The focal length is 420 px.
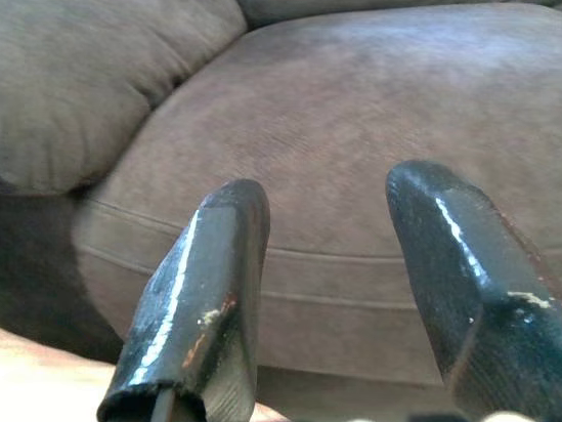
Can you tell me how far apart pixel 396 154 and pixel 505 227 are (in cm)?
23.8

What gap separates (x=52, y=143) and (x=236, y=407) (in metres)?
0.284

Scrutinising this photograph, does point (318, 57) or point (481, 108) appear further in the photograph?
point (318, 57)

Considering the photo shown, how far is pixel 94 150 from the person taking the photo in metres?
0.318

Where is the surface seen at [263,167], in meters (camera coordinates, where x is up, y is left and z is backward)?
(0.033, 0.013, -0.310)

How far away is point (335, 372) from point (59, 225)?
0.264 metres

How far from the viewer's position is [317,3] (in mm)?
626

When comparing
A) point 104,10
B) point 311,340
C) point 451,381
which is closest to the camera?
point 451,381

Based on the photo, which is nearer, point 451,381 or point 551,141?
point 451,381

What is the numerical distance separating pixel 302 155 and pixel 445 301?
0.805 ft

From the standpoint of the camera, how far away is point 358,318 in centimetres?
30.6

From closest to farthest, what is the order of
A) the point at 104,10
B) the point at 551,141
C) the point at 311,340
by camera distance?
the point at 551,141
the point at 311,340
the point at 104,10

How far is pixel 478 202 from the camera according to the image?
0.068 metres

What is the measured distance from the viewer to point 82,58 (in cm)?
32.9

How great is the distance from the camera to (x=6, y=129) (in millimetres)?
273

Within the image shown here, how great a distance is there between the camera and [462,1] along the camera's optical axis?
0.603m

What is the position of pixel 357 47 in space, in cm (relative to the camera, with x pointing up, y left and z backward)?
(16.5, -7.7, -40.8)

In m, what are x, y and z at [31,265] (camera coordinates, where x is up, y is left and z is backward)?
(-0.051, 0.234, -0.384)

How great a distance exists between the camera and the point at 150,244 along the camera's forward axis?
12.43 inches

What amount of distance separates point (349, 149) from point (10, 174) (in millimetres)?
238

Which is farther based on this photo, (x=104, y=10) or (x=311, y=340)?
(x=104, y=10)

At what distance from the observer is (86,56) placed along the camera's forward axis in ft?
1.092

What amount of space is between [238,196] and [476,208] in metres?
0.042
